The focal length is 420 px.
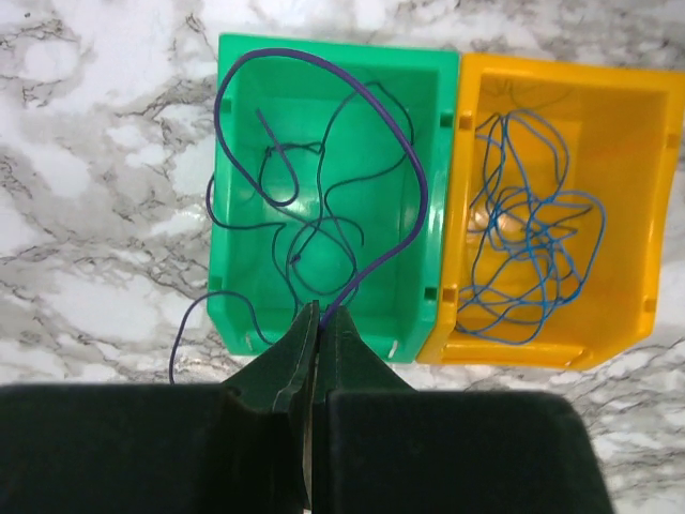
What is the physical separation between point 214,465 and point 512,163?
28.7cm

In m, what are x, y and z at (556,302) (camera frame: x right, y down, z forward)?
(0.138, 0.027, 0.274)

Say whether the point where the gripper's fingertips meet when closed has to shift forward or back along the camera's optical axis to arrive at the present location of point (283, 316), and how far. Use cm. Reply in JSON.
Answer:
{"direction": "forward", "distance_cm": 12.5}

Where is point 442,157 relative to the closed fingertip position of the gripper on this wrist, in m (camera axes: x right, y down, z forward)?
(0.056, -0.072, 0.064)

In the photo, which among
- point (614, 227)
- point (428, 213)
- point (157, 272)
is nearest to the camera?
point (428, 213)

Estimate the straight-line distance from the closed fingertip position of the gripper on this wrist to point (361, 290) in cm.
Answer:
14.8

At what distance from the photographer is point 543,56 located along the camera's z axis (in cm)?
28.5

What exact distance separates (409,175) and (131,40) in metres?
0.206

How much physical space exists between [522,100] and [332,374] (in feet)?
0.729

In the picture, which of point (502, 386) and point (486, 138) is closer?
point (486, 138)

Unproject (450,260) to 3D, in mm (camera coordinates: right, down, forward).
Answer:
(54, -1, 218)

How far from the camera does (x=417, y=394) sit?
33mm

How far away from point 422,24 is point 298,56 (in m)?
0.130

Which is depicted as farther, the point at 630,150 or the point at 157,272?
the point at 157,272

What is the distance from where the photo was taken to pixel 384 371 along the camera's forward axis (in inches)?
3.41

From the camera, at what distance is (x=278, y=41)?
204mm

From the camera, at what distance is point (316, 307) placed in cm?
13.8

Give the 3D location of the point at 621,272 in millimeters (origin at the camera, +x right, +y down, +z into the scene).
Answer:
(159, 6, 239)

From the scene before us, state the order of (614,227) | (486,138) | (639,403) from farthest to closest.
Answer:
(639,403)
(486,138)
(614,227)

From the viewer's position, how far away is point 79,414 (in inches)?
1.25

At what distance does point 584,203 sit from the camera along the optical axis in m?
0.269

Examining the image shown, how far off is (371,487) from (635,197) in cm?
26.3

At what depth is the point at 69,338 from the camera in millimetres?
297

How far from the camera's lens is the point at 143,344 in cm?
30.0

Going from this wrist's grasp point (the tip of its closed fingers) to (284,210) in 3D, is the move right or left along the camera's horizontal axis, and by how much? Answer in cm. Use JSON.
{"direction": "left", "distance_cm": 3.5}

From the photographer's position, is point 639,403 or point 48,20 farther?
point 639,403

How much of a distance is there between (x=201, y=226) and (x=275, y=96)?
0.101m
